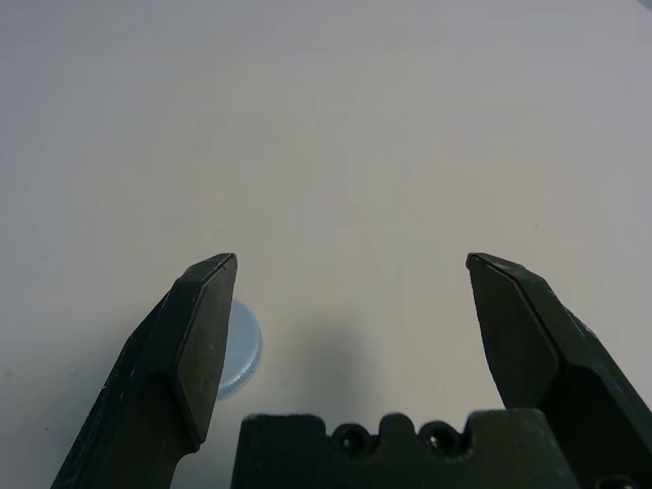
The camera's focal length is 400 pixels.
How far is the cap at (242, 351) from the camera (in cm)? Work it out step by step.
Real span ≈ 3.7 cm
Opposite edges: (236, 390), (249, 310)
Apparent span = √((249 - 236)² + (390 - 310)²) = 81 px
Depth = focal length · real span / apparent span = 400 · 3.7 / 81 = 18.3 cm
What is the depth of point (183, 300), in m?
0.093
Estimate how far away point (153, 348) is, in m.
0.080
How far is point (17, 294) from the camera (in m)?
0.202
